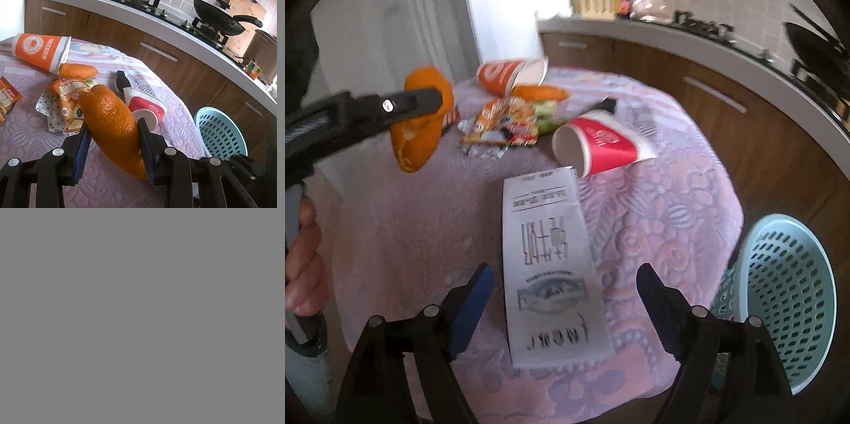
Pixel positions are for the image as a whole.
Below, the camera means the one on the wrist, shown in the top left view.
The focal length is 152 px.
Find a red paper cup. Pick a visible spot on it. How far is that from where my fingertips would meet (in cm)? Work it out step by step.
Where the fingertips would meet: pixel (115, 125), depth: about 13.1 cm
Red paper cup: pixel (145, 107), depth: about 24.6 cm
Ahead = object depth - fingertip depth = 24.6 - 13.1 = 11.5 cm
Right of the fingertips: about 4.8 cm
Down from the fingertips: about 0.2 cm
Distance = sqrt(ahead^2 + right^2 + down^2) = sqrt(11.5^2 + 4.8^2 + 0.2^2) = 12.5 cm
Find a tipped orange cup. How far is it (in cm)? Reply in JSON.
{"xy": [41, 50], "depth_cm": 26.0}
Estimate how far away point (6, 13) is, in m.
0.516
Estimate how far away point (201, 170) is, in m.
0.063
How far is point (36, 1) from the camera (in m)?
0.567
